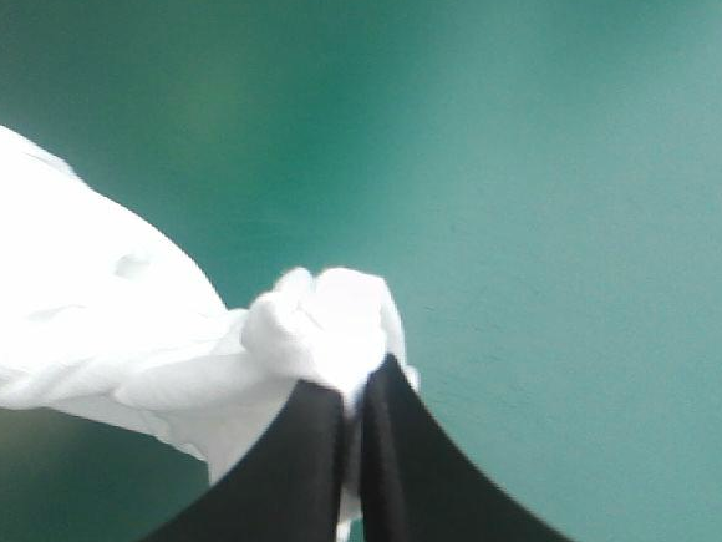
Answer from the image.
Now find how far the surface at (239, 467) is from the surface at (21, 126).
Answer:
about 0.515 m
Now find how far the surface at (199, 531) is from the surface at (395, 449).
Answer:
about 0.030 m
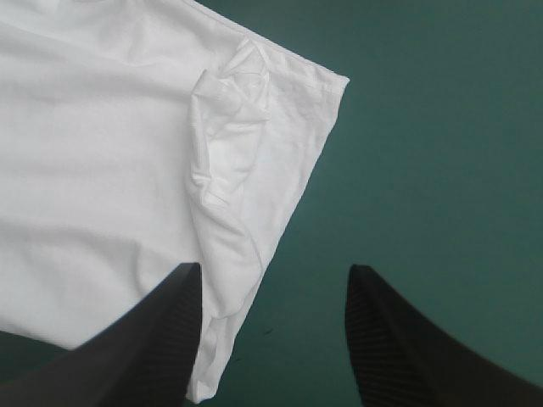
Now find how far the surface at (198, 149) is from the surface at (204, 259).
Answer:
about 0.083 m
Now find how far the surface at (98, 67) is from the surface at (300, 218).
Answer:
about 0.202 m
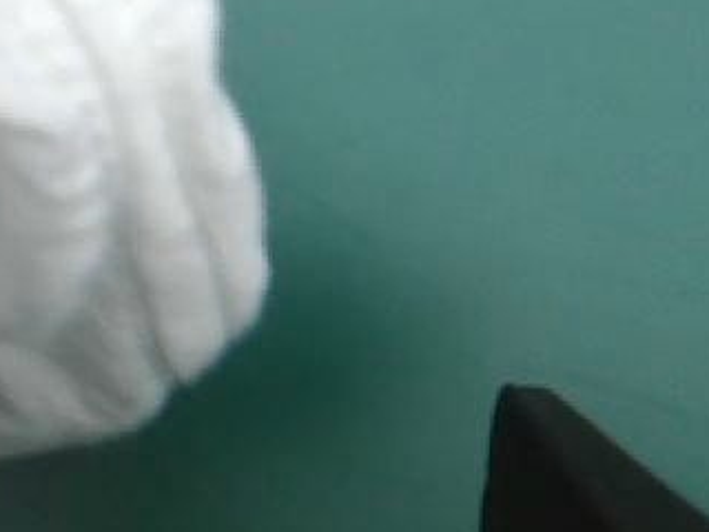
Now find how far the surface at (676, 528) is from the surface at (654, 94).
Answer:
about 0.106 m
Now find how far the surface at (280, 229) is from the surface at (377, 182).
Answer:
about 0.018 m
